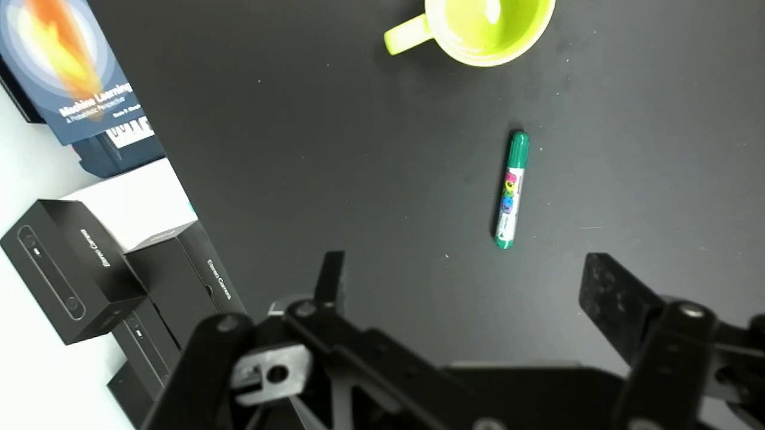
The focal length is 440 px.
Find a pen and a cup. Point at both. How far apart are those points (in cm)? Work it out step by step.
Pen: at (519, 141), depth ≈ 40.9 cm
Cup: at (484, 31), depth ≈ 38.2 cm
Gap across the image ≈ 9.8 cm
Depth gap = 40.9 - 38.2 = 2.7 cm
Total distance = √(gap across the image² + depth gap²) = √(9.8² + 2.7²) = 10.2 cm
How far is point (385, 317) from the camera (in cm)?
52.0
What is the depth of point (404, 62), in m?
0.406
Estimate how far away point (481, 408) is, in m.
0.074
